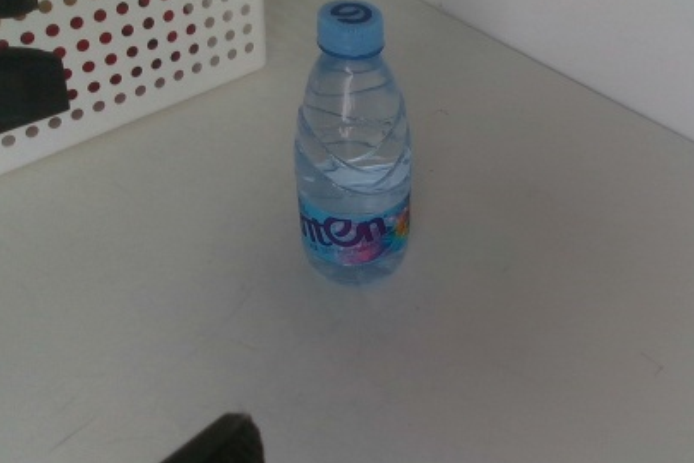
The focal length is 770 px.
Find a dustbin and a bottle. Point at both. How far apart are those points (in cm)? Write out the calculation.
Dustbin: pixel (129, 45), depth ≈ 52.3 cm
Bottle: pixel (357, 144), depth ≈ 40.3 cm
Gap in the image plane ≈ 18.8 cm
Depth gap = 52.3 - 40.3 = 12.0 cm
Total distance = sqrt(gap in the image plane^2 + depth gap^2) = sqrt(18.8^2 + 12.0^2) = 22.3 cm
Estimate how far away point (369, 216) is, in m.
0.432
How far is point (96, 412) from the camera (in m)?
0.395
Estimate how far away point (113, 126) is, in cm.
55.4
